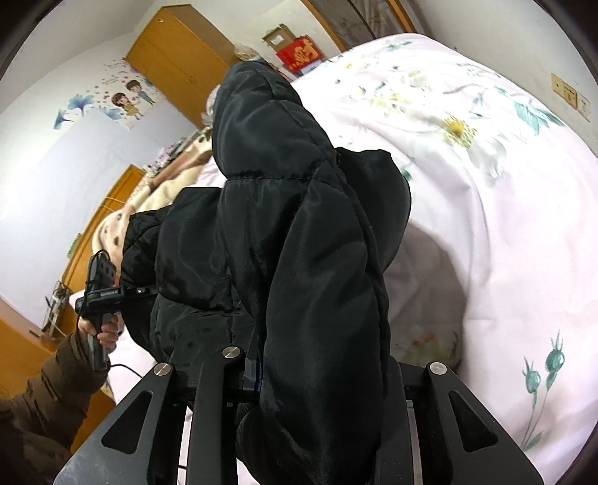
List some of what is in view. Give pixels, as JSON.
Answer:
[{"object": "bed", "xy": [505, 209]}]

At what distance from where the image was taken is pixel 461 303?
0.15 metres

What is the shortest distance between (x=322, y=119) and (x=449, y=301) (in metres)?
0.48

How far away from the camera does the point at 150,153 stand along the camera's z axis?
1.72 m

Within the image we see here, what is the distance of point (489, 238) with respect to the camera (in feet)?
0.48

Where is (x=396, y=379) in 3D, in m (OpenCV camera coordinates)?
(0.033, 0.043, 0.063)

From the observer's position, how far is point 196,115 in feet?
6.84

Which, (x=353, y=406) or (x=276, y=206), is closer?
(x=353, y=406)

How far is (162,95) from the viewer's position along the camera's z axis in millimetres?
1820

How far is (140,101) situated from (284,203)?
2707mm

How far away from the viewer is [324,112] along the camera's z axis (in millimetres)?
496

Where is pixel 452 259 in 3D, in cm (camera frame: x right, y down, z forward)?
(14.6, 0.8, 18.0)

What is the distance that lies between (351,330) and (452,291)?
0.16m

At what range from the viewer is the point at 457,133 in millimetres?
193

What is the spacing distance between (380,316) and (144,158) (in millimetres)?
2314

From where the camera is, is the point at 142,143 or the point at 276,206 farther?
the point at 142,143

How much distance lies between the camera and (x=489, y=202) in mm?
153

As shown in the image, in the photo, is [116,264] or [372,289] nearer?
[372,289]
